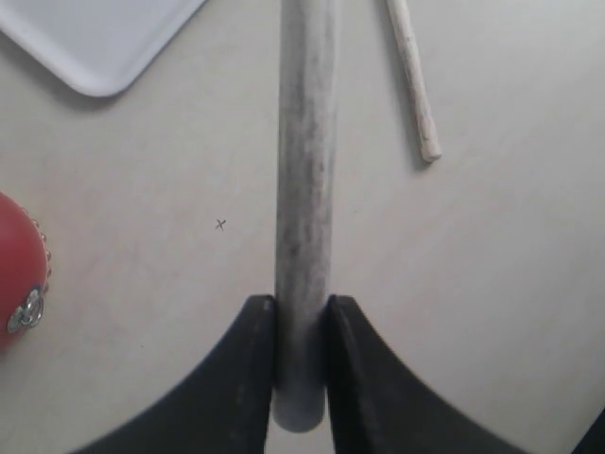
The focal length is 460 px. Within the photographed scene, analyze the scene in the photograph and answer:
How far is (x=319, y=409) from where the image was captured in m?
0.116

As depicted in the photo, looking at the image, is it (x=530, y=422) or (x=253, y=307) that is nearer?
(x=253, y=307)

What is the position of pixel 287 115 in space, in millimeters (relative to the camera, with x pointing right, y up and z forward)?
(-3, 20, 105)

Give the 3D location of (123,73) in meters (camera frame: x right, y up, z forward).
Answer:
(-0.134, 0.100, 0.353)

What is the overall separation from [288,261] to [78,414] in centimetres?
30.9

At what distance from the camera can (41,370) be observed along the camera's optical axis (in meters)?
0.339

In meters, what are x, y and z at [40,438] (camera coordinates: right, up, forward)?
(-0.187, -0.167, 0.336)

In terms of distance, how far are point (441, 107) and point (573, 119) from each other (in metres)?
0.104

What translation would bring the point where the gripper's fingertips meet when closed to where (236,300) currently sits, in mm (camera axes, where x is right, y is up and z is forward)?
(-50, -39, 229)

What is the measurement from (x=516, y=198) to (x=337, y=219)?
14.0 cm

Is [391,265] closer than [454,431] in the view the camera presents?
No

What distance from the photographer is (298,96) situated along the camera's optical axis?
10.3cm

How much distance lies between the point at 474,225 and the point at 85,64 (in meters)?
0.319

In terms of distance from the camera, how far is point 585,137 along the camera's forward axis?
1.213 feet

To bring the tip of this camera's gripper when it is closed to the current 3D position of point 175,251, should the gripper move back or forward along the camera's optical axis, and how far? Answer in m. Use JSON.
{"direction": "forward", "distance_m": 0.230}

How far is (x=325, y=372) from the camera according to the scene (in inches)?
4.38

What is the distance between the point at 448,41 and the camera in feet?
1.214

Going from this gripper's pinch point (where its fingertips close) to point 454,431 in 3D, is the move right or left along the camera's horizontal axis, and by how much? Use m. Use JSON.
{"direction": "right", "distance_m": 0.019}

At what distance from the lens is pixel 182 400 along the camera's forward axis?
71mm

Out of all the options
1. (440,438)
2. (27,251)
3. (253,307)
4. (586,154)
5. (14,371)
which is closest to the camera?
(440,438)

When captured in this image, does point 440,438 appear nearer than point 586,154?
Yes

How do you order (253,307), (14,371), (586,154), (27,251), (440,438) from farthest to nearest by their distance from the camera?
1. (586,154)
2. (14,371)
3. (27,251)
4. (253,307)
5. (440,438)

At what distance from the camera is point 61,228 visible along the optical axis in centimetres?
34.7

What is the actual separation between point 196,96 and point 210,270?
0.440 feet

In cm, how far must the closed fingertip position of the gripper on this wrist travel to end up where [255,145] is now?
25.3

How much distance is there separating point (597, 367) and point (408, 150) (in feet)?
0.718

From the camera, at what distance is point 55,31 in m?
0.350
